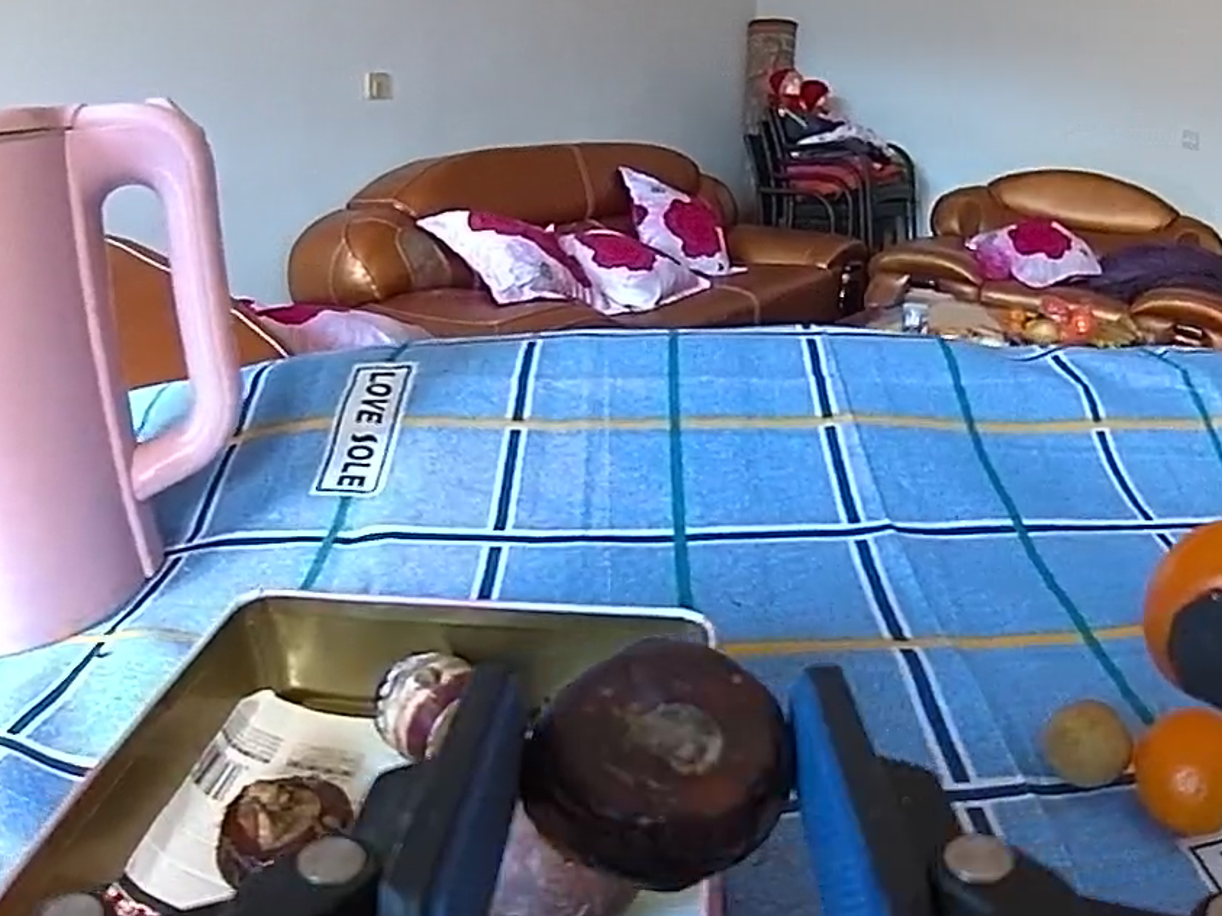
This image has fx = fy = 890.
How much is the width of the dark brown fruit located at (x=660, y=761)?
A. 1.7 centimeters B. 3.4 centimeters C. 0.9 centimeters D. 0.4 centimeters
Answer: B. 3.4 centimeters
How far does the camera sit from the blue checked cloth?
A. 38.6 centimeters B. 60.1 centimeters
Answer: A. 38.6 centimeters
